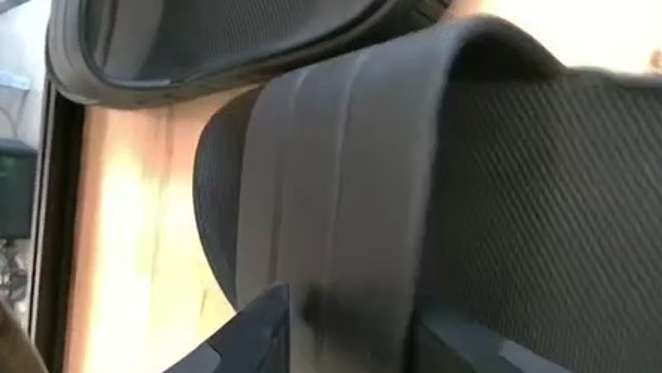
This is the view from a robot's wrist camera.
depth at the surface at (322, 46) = 146 mm
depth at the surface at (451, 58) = 90 mm
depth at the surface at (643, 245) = 101 mm
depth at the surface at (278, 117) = 123 mm
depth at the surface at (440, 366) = 74 mm
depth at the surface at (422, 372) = 81 mm
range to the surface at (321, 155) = 108 mm
